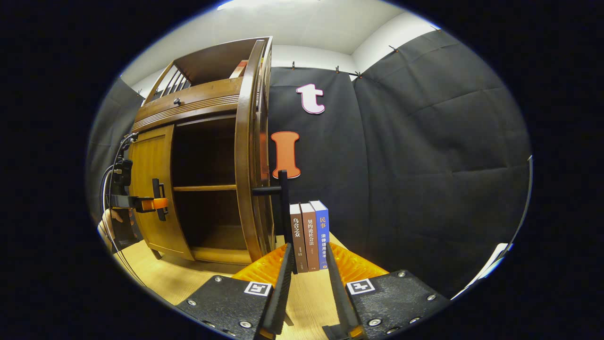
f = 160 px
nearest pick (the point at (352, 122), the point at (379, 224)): The point at (379, 224).
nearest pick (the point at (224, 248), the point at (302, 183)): The point at (224, 248).
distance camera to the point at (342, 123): 96.2 centimeters.
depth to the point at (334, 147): 94.7 centimeters.
